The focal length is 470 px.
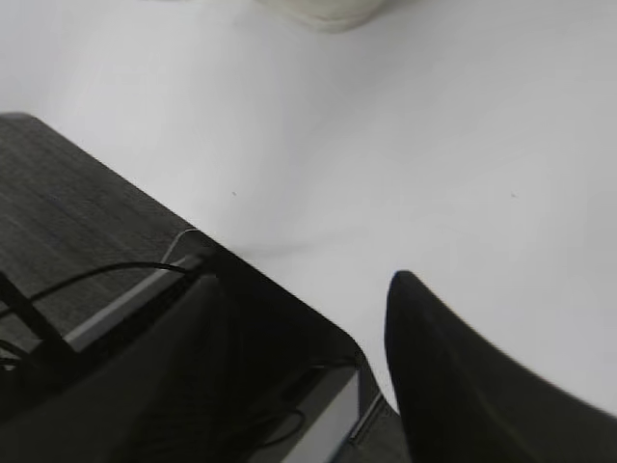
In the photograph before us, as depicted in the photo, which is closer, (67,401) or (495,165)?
(67,401)

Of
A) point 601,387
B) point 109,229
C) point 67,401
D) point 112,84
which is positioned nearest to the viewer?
point 67,401

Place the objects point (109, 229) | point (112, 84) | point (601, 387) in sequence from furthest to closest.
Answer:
point (109, 229)
point (112, 84)
point (601, 387)

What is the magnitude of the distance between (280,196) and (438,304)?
23.9 centimetres

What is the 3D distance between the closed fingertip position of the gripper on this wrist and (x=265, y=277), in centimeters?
22.5

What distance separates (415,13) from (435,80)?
0.05 m

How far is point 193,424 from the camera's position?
3.64 inches

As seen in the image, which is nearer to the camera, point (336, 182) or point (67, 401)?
point (67, 401)

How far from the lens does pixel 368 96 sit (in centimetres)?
32.3

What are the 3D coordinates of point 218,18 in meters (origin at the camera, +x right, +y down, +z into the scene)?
(-0.070, -0.147, 0.359)

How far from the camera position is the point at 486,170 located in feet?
0.98

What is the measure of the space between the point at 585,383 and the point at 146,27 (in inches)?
15.40

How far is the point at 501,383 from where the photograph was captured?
7.2cm

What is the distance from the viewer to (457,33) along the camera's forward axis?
31.1 cm

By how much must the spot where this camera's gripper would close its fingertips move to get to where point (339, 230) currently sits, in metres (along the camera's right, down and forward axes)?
(0.021, -0.015, 0.198)

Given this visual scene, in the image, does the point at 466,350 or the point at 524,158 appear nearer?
the point at 466,350

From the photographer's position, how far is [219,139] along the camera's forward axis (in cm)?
35.0

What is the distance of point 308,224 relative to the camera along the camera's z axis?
325 millimetres

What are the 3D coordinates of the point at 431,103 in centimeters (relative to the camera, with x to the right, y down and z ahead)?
(8.0, -7.3, 31.2)

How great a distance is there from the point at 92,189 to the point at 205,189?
969 mm

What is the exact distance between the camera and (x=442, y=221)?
30.4cm

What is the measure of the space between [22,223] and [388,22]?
1.22 meters

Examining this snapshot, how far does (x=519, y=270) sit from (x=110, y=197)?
1.09 m

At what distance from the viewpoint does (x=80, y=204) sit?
1199 mm

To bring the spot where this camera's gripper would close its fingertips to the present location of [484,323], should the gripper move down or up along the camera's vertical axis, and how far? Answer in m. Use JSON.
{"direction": "down", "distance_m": 0.042}

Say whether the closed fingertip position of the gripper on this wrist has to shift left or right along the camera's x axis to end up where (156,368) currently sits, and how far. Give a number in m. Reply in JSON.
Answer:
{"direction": "left", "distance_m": 0.024}

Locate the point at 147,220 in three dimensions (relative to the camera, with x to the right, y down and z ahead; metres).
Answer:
(-0.393, 0.016, 1.145)
